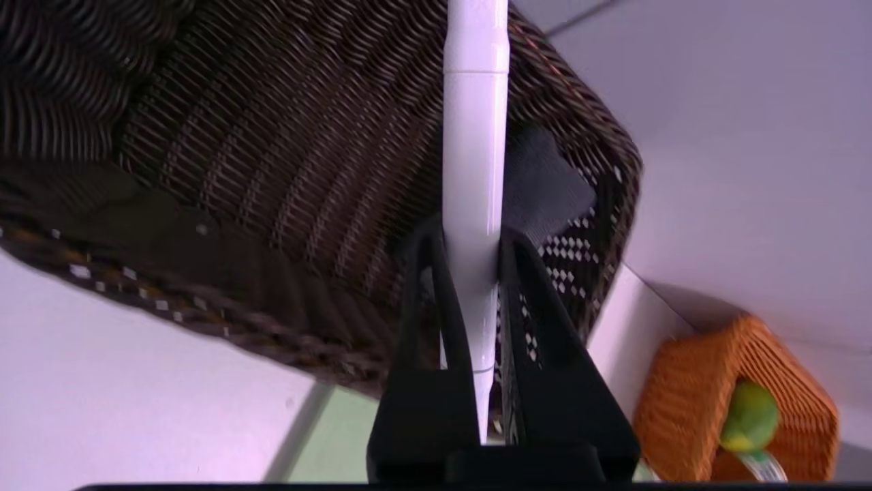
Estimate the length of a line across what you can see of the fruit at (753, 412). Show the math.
Real size: about 7.5 cm
Endpoints: (742, 454), (761, 387)
Size in pixels = sqrt((761 - 742)^2 + (454 - 387)^2) = 70 px
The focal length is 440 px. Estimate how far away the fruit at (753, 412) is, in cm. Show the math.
Distance = focal length * real size / size in pixels = 440 * 7.5 / 70 = 47.1 cm
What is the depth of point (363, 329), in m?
0.223
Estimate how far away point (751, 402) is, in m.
0.463
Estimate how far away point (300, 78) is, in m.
0.268
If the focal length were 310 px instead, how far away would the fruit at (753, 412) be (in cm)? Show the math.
Distance = focal length * real size / size in pixels = 310 * 7.5 / 70 = 33.2 cm
